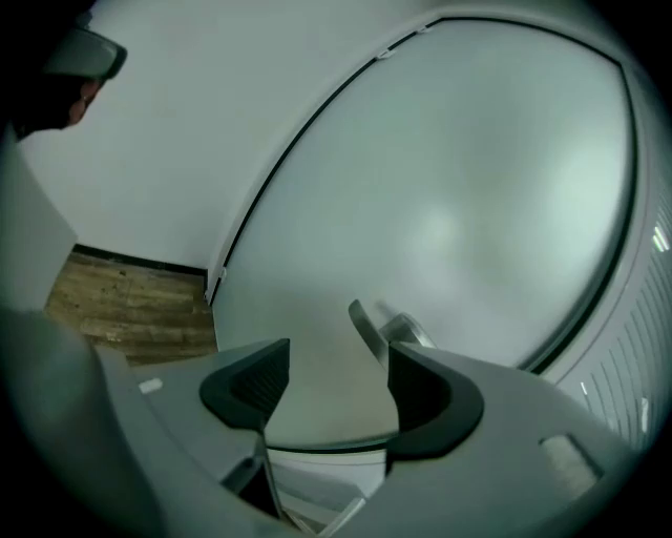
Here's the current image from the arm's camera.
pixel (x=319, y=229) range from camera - 0.366 metres
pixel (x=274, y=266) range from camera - 0.479 metres
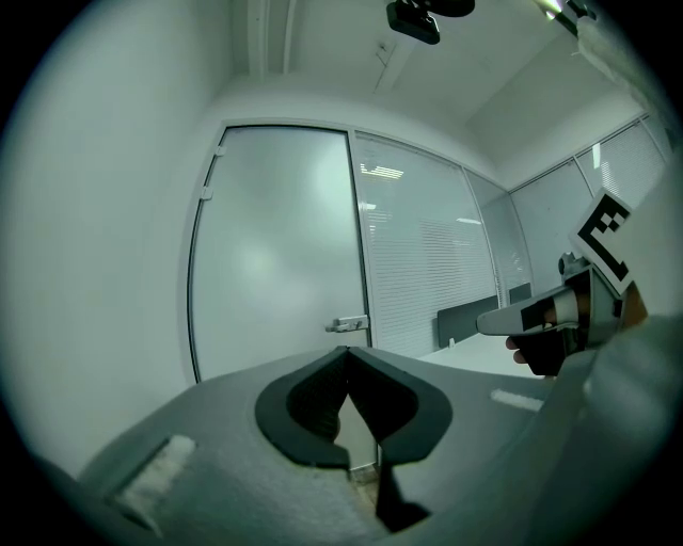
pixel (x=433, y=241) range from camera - 0.981 metres
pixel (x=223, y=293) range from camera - 0.638 metres
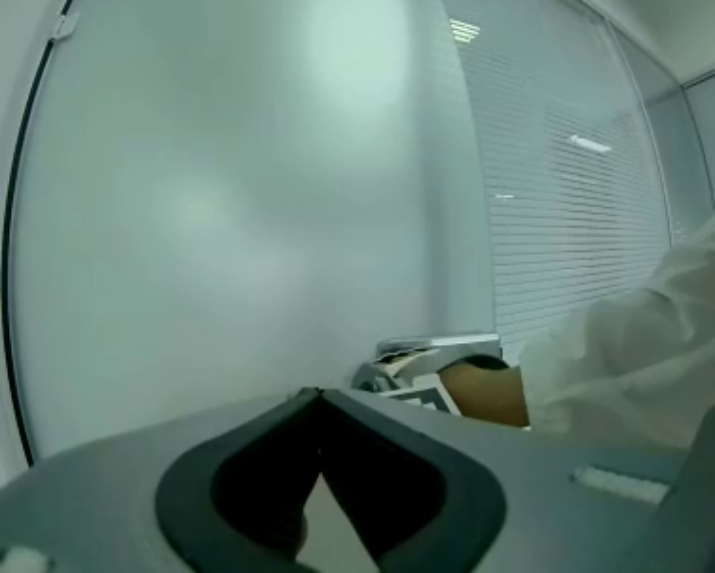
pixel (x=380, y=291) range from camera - 0.563 metres
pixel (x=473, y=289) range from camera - 0.612 metres
